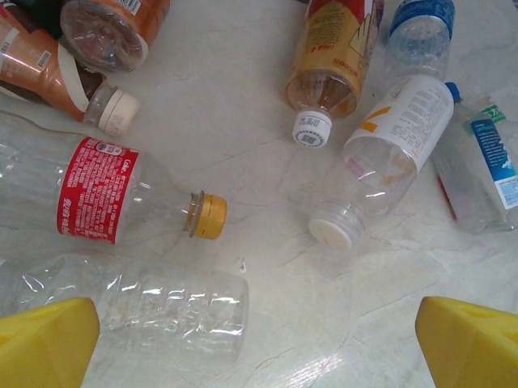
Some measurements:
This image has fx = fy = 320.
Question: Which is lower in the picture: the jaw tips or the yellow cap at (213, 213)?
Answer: In the picture, the jaw tips appear lower than the yellow cap at (213, 213).

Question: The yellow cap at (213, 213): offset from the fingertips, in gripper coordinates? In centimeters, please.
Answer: Move 2.7 centimeters to the left, 2.8 centimeters down and 11.0 centimeters forward.

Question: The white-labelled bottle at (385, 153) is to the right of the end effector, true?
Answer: Yes.

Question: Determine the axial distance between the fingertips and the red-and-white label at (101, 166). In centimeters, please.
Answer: Looks like 9.4 centimeters.

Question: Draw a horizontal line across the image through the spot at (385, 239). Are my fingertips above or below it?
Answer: In the image, the fingertips are below the spot at (385, 239).

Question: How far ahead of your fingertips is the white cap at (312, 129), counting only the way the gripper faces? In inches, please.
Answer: I'd say 7.2 inches.

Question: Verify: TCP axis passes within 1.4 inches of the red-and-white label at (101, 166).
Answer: No.

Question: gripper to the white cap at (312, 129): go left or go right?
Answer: Easy: right.

